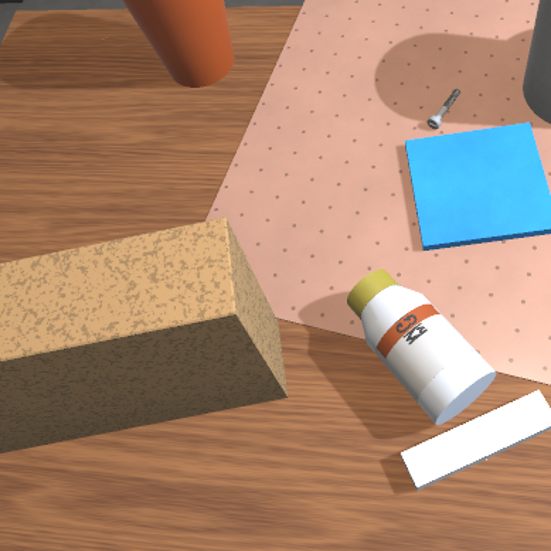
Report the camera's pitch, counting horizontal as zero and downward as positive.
60 degrees

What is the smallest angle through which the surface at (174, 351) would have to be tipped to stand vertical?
0 degrees

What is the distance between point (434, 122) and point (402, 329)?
17 cm

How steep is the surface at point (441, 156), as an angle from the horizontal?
0 degrees

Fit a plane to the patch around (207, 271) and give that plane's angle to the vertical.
90 degrees

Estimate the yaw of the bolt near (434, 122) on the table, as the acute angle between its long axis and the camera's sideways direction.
53 degrees

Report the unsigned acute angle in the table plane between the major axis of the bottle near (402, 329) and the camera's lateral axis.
56 degrees

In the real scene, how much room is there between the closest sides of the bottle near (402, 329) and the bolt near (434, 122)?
13 cm

